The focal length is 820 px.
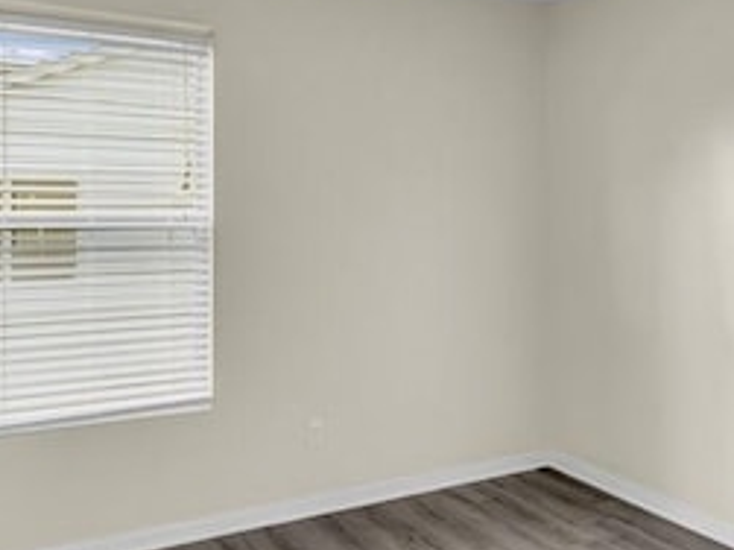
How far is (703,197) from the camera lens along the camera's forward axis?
352cm

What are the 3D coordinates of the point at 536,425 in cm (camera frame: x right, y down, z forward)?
(99, 85, 466)

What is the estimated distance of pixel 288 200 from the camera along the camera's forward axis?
3942 millimetres

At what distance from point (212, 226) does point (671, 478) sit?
2.41 m

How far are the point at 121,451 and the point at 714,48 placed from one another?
122 inches

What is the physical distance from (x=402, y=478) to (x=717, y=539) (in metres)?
1.56

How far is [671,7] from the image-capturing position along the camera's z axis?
11.9 ft

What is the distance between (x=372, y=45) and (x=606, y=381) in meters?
2.10

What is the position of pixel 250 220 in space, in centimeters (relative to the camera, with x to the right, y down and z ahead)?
(-50, -26, 388)

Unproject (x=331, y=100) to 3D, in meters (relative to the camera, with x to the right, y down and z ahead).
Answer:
(-0.15, -0.85, 4.00)

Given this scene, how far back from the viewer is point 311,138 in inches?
156

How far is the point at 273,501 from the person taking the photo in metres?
4.01

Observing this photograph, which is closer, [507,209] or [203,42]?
[203,42]

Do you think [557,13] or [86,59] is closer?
[86,59]

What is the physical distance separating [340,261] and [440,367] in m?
0.80

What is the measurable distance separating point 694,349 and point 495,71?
1.84 meters

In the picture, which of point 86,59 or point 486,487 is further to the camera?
point 486,487

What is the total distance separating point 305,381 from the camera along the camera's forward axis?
13.3 ft

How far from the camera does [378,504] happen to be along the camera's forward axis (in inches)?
165

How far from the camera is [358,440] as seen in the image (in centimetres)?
418

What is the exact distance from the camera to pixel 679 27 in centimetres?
357
